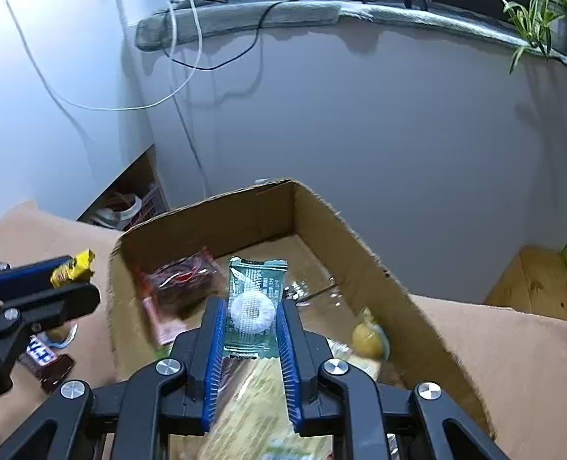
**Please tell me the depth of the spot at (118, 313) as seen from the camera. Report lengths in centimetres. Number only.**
18.1

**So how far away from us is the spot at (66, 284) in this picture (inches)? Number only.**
4.9

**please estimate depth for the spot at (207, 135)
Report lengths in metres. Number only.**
0.668

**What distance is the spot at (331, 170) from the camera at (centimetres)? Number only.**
63.9

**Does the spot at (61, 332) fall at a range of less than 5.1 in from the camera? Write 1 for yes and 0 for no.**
0

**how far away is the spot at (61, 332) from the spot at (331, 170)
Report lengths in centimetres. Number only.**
56.0

